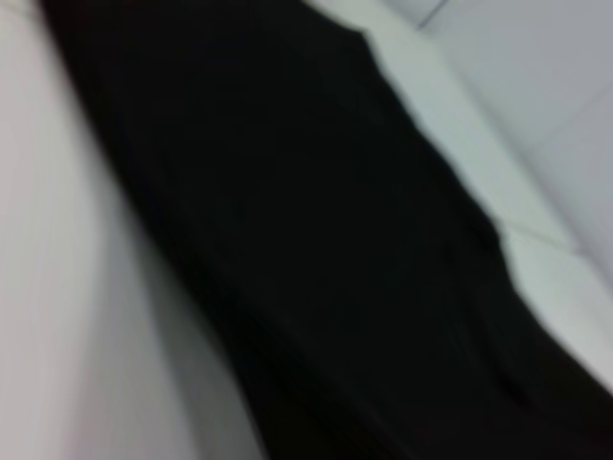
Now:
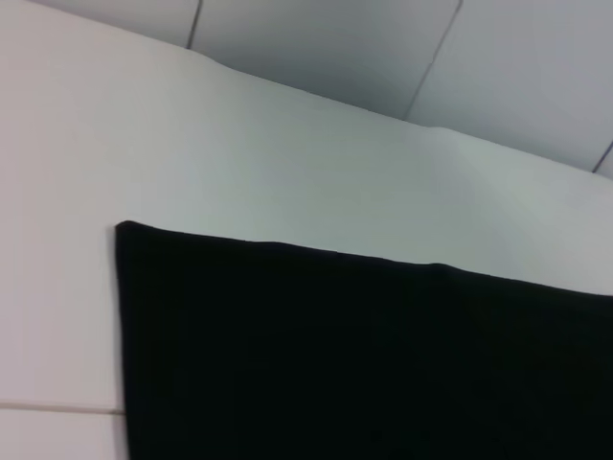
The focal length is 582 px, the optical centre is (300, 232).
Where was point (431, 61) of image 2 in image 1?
out of view
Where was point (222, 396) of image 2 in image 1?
[120, 49]
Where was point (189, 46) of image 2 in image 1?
out of view
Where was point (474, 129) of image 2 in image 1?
out of view
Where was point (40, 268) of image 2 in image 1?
out of view
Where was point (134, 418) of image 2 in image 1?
[57, 36]
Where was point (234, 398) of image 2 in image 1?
[129, 54]
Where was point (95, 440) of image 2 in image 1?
[30, 39]
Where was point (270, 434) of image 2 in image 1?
[157, 82]
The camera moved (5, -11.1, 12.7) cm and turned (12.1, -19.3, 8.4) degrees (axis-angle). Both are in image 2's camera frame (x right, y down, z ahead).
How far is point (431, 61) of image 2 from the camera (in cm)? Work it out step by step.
In image 1: out of view, so can't triangulate
Depth ≈ 81.8 cm
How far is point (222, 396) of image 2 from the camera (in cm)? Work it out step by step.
In image 1: (120, 49)
Lens distortion: small
Without the rotation = (120, 49) rotated by (-12.1, 19.3, -8.4) degrees = (311, 195)
Parallax in y = 195 − 396 = -201 px
Pixels from centre = 195 − 232 = -37 px
Depth = (focal length × move down − pixels from centre × move ahead) ÷ parallax = (582 × (-11.1) − (-37) × 12.7) ÷ (-201) = (-6460.2 − (-469.9)) ÷ (-201) = -5990.3 ÷ (-201) = 29.8 cm
